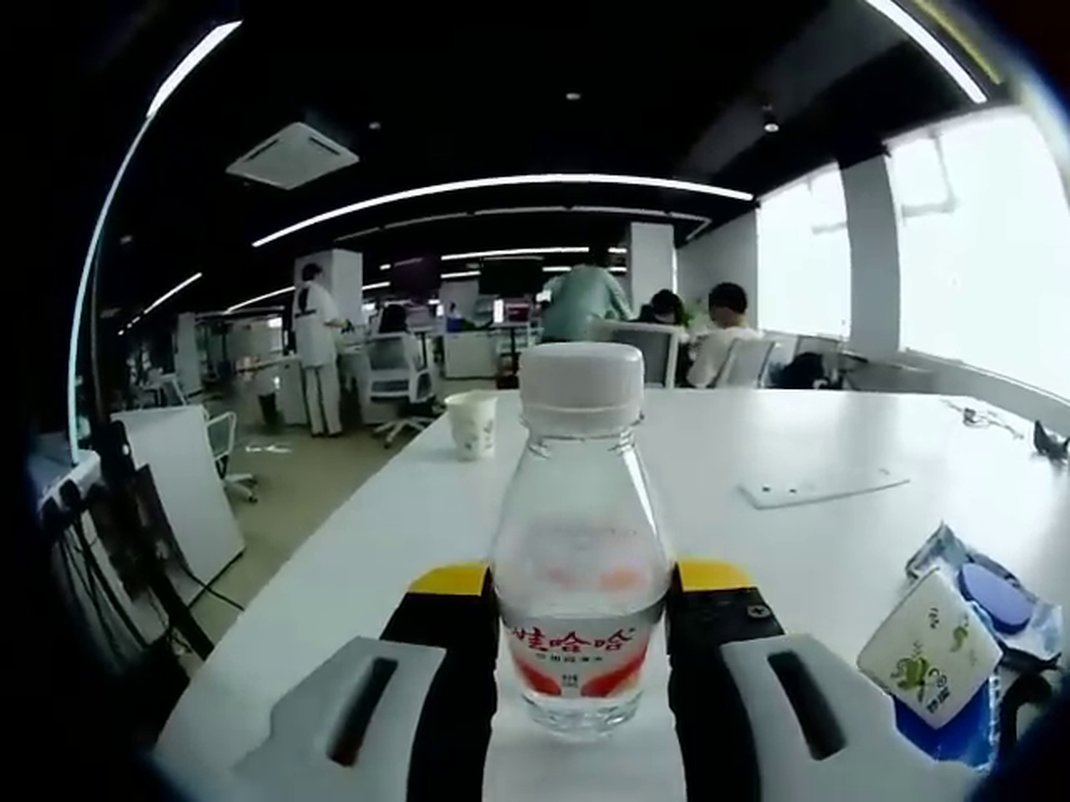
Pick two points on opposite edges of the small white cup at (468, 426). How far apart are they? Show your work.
True size ≈ 5.6 cm
Opposite edges: (452, 426), (494, 426)
Apparent size = 494 − 452 = 42 px
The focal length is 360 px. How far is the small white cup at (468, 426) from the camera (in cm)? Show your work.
Distance from the camera = focal length × true size / apparent size = 360 × 5.6 / 42 = 48.0 cm
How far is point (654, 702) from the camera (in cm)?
13.5
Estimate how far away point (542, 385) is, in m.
0.081
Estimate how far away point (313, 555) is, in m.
0.237
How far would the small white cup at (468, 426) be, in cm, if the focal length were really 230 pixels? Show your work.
Distance from the camera = focal length × true size / apparent size = 230 × 5.6 / 42 = 30.7 cm
